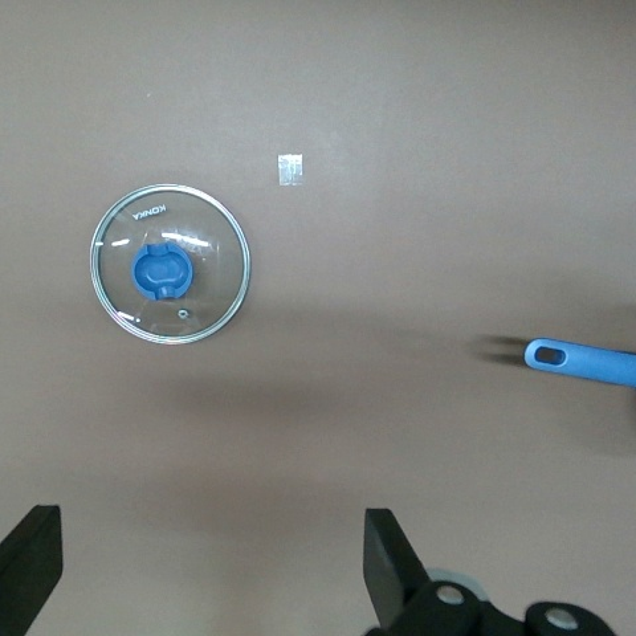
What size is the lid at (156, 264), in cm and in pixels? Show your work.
Actual size ≈ 17.2 cm
Endpoints: (91, 268), (250, 259)
Size in pixels = √((250 − 91)² + (268 − 259)²) = 159 px
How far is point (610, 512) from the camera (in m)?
0.586
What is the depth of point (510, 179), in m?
0.522
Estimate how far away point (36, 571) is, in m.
0.132
